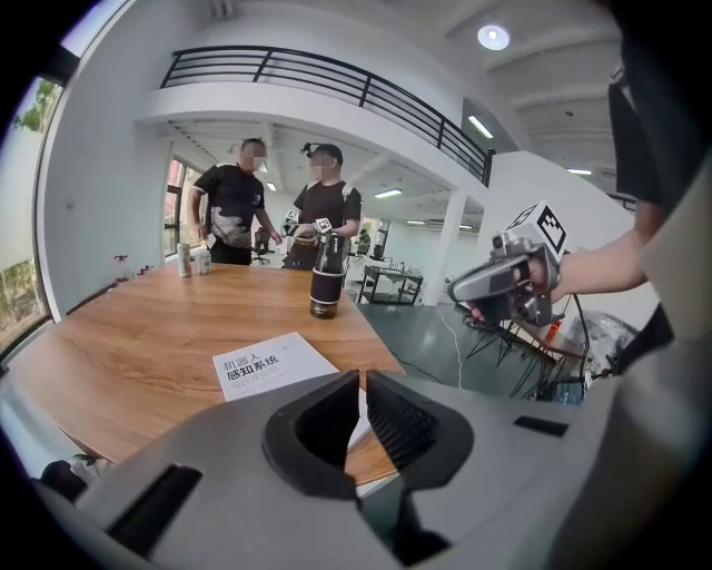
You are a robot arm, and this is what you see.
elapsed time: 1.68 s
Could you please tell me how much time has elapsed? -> 1.68 seconds.
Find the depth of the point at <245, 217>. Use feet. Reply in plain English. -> Somewhere near 3.3 feet.
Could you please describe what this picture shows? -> A wide-angle view from a gripper shows a bright indoor workspace with a wooden table, two people in dark shirts standing beyond it, and an arm holding a grey device on the right.
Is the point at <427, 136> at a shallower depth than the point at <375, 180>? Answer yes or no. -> Yes
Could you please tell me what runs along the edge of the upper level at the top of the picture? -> It is a black metal railing.
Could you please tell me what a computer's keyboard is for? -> A keyboard is for typing text and entering commands into a computer.
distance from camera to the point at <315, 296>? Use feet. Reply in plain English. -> Estimated at 1.6 feet.
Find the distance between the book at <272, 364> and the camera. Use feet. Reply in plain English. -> Depth: 0.9 feet.
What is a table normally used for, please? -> A table is normally used as a flat surface for working, eating or putting things on.
